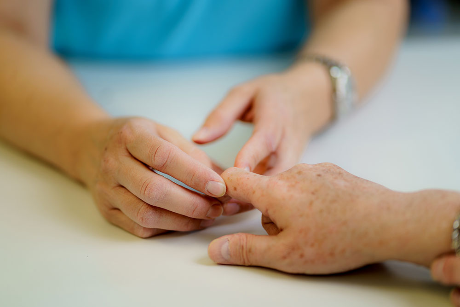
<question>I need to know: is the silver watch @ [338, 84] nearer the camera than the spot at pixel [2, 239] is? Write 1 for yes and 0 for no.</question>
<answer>0</answer>
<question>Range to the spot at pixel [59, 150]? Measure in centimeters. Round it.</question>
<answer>50cm.</answer>
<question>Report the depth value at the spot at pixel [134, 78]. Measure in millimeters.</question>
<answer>672mm.</answer>
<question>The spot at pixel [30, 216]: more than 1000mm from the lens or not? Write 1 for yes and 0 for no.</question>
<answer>0</answer>
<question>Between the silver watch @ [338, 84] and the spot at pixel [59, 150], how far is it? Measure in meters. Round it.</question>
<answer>0.24m.</answer>
